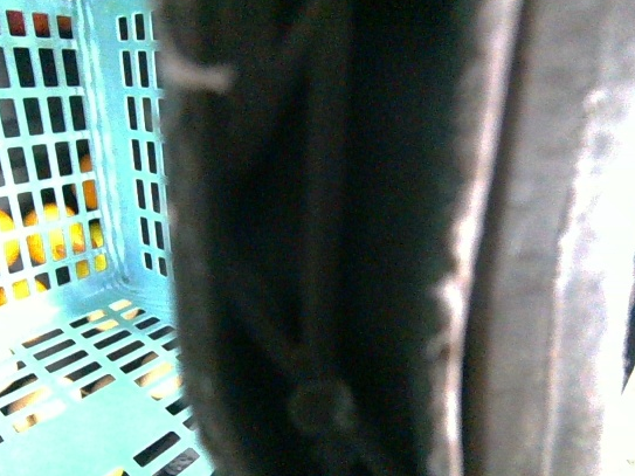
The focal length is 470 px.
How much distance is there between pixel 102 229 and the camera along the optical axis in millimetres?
334

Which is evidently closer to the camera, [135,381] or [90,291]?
[135,381]

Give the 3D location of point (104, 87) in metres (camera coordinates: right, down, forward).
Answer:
(-0.138, -0.098, 0.301)

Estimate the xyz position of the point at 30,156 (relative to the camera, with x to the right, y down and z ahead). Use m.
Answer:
(-0.179, -0.051, 0.288)

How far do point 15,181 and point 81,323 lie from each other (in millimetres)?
110

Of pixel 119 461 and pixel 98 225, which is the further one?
pixel 98 225

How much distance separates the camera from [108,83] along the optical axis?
0.986 feet

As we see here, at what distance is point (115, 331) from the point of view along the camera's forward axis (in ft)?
1.026

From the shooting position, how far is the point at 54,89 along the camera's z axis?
0.948 ft

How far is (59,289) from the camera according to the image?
0.318m

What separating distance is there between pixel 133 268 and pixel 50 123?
0.113m

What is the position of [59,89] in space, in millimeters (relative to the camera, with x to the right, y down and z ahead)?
(-163, -93, 291)

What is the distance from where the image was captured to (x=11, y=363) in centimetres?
27.8

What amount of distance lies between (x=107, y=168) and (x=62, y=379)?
141 mm

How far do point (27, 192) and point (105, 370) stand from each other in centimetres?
12.3

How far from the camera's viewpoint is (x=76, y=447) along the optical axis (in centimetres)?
22.4

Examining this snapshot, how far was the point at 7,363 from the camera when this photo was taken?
27.8 centimetres

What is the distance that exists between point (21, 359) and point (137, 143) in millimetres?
156

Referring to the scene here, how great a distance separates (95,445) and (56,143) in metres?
0.188

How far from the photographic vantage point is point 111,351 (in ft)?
0.956
